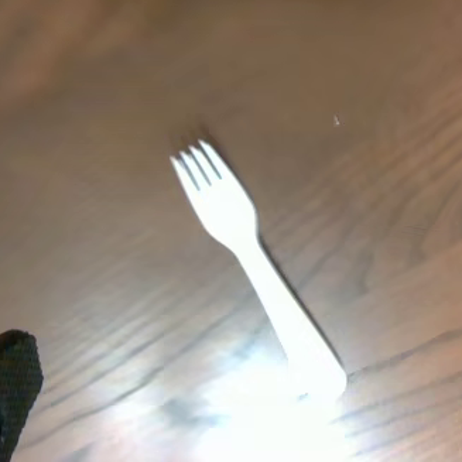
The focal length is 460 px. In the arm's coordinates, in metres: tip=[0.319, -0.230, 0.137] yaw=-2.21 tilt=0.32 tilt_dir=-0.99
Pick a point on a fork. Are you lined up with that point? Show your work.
Fork: at (218, 195)
Spot straight below the gripper: (219, 235)
Offset right in the image ≈ -0.001 m
Offset up in the image ≈ 0.022 m
Image right, in the arm's axes = (cos(yaw), sin(yaw)) = (cos(-2.21), sin(-2.21)) = (-0.597, -0.803)
Image up, in the arm's axes = (-sin(yaw), cos(yaw)) = (0.803, -0.597)
Move = offset right × image right + offset up × image up = -0.001 × (-0.597, -0.803) + 0.022 × (0.803, -0.597) = (0.018, -0.012) m
New position = tip + move = (0.319, -0.230) + (0.018, -0.012) = (0.337, -0.242) m
Length of the move = √(0.018² + (-0.012)²) = 0.022 m
Lined up (within 0.02 m)? 0.022 ≥ 0.02, so no
